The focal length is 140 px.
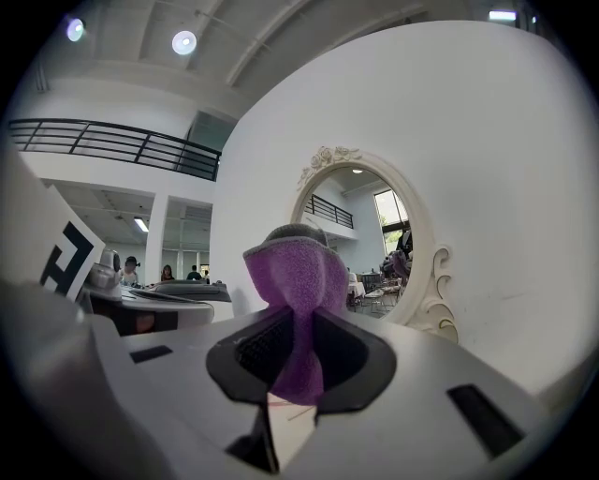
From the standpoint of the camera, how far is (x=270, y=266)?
0.361ft

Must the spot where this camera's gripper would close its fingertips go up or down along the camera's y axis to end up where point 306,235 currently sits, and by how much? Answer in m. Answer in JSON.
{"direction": "up", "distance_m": 0.056}

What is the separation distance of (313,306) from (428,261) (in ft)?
0.917

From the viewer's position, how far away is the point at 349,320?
7.9 cm

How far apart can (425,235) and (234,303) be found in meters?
1.230

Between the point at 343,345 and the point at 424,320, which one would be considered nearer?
the point at 343,345

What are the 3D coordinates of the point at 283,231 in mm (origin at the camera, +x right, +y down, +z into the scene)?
(-19, -7, 126)

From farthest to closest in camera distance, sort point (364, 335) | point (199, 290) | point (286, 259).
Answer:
1. point (199, 290)
2. point (286, 259)
3. point (364, 335)

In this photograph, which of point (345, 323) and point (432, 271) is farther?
point (432, 271)

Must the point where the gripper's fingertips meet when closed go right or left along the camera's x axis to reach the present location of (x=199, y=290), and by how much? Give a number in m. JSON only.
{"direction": "left", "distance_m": 0.580}

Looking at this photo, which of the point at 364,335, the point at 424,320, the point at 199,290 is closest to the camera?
the point at 364,335

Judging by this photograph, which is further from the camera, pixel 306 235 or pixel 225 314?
pixel 225 314

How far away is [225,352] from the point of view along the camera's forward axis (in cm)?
4.4

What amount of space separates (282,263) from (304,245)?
0.076ft

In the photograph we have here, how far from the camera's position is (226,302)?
736 millimetres

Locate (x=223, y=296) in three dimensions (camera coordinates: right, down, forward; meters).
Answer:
(-0.477, 0.343, 0.739)

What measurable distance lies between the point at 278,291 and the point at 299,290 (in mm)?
17

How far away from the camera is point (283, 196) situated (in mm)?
609

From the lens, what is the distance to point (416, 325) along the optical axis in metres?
0.227

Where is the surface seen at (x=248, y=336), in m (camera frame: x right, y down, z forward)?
(-0.028, 0.049, 0.060)

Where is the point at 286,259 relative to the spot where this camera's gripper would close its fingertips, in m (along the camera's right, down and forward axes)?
(-0.006, -0.037, 0.002)

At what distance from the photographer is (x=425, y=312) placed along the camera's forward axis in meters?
0.220

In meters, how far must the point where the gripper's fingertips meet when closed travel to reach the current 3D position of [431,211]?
0.318

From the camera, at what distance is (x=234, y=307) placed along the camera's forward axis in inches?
39.48

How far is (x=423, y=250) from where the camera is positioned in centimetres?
24.1

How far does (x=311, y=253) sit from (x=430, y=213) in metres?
0.291
